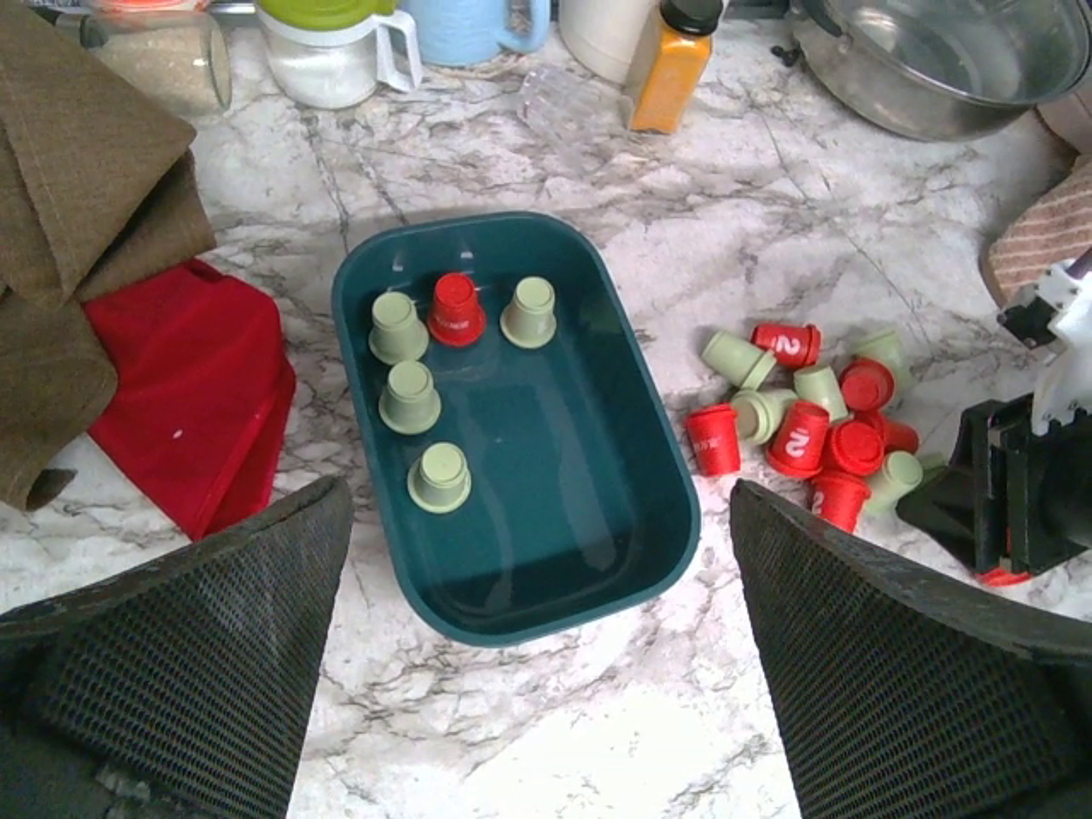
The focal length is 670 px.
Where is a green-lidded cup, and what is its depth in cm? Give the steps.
Location: (412, 400)
Opposite edges: (381, 398), (439, 398)
Size in pixels = 439 - 381 = 58 px
Real size ≈ 3.3 cm
Distance from the camera = focal length * real size / size in pixels = 670 * 3.3 / 58 = 38.1 cm
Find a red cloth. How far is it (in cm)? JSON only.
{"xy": [195, 418], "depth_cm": 38.2}
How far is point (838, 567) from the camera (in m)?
0.095
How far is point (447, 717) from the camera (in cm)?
35.7
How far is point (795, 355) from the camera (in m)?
0.459
